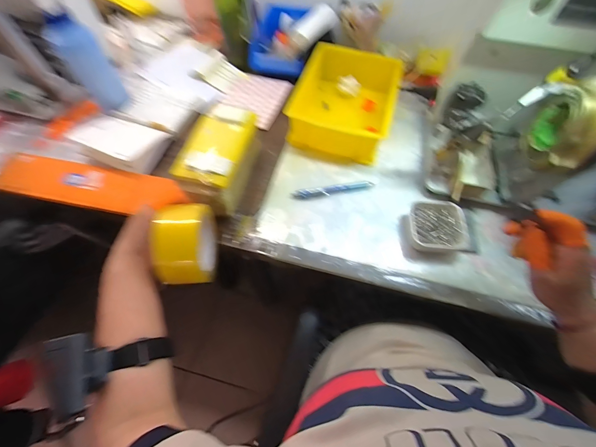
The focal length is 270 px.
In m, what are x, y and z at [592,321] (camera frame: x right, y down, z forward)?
(0.304, 0.102, 0.279)

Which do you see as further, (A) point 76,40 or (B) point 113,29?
(B) point 113,29

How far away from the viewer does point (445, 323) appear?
47.0cm

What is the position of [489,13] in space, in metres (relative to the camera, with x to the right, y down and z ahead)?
(0.265, -0.290, 0.372)

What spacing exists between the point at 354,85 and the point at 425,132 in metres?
0.17

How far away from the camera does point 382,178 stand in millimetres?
490

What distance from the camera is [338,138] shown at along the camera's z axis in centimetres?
47.0

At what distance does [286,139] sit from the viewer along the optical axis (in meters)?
0.52

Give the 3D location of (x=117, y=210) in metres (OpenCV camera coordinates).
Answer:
(-0.306, -0.023, 0.456)

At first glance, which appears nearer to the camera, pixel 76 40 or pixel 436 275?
pixel 436 275

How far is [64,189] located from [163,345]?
0.34 metres

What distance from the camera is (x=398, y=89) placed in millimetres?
507

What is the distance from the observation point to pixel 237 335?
0.98 meters

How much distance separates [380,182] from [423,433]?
14.42 inches

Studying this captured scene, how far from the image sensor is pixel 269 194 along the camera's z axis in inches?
18.44

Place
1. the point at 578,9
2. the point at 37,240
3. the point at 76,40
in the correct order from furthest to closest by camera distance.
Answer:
the point at 37,240 > the point at 76,40 > the point at 578,9

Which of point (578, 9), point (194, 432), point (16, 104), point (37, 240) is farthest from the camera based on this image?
point (37, 240)

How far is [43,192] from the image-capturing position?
44.7cm

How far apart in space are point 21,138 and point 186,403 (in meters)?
0.85

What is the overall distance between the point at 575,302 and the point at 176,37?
0.92 m

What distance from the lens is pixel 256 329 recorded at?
3.215 feet

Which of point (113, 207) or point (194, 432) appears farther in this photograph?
point (113, 207)

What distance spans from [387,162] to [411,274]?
0.22 meters
